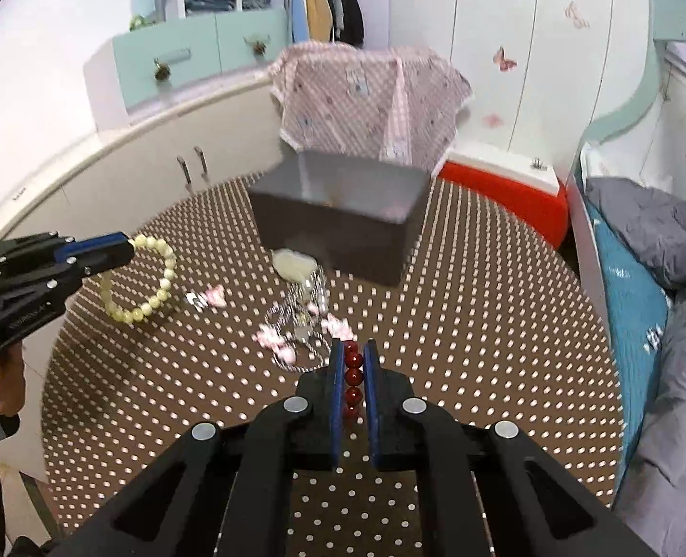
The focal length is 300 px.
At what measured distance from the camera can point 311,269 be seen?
0.252 metres

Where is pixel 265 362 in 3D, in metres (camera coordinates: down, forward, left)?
(0.060, 0.201, 0.055)

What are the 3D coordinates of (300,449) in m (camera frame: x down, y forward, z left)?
(0.041, 0.062, 0.010)

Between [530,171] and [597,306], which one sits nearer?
[597,306]

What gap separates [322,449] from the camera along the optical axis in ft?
0.201

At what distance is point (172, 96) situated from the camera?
0.670m

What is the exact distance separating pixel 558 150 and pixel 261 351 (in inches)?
65.26

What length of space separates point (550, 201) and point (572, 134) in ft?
1.496

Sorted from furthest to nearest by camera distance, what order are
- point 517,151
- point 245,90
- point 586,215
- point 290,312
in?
1. point 517,151
2. point 586,215
3. point 245,90
4. point 290,312

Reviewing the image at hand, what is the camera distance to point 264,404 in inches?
7.04

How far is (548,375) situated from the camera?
0.180 m

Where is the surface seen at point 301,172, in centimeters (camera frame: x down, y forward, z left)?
(-9.6, 25.7, 3.8)

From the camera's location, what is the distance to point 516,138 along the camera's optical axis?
1.234 m

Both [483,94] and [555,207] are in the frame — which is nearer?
[555,207]

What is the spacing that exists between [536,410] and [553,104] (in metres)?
1.553

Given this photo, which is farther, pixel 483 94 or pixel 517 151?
pixel 517 151

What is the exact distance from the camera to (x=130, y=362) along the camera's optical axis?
19.4cm

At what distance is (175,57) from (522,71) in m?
1.467

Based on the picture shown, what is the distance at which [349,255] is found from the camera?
243mm

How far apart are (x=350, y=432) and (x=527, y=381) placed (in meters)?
0.132

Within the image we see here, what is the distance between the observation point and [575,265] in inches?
46.84

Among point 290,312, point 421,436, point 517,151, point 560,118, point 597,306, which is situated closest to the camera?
point 421,436

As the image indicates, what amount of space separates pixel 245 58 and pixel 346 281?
1038 millimetres
